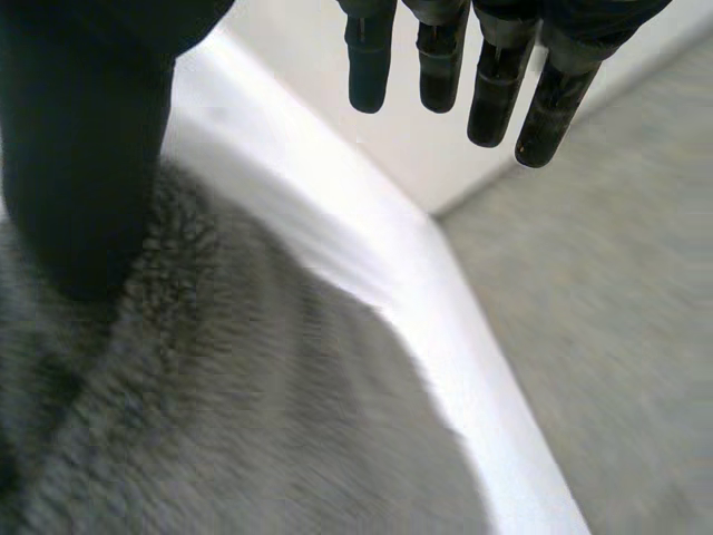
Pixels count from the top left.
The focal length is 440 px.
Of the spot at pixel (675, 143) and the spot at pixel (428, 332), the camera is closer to the spot at pixel (428, 332).
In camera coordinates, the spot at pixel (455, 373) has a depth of 19.6 inches.
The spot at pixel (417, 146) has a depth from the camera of 30.6 inches.
